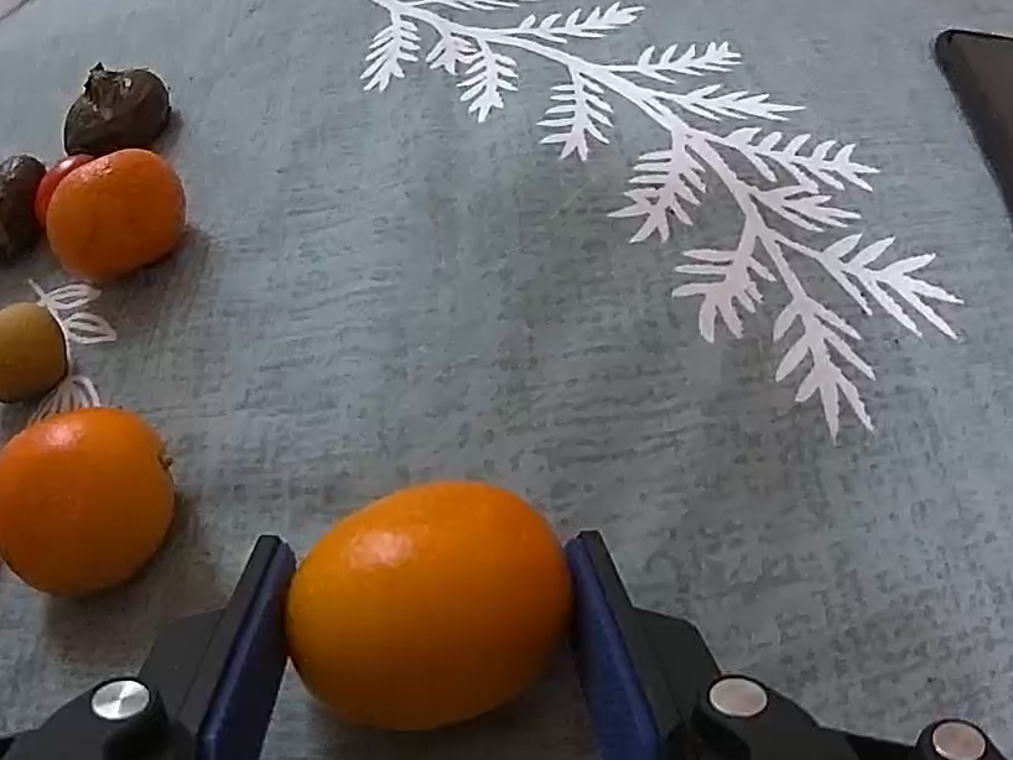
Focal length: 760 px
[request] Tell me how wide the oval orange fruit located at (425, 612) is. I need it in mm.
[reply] Approx. 42 mm
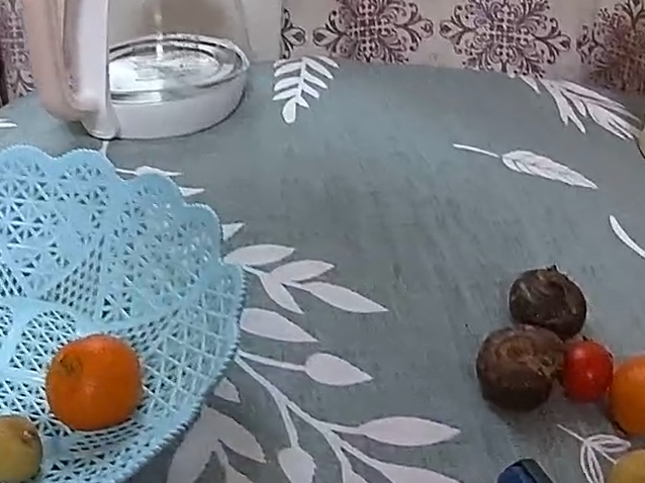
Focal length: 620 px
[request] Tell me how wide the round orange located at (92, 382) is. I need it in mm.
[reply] Approx. 38 mm
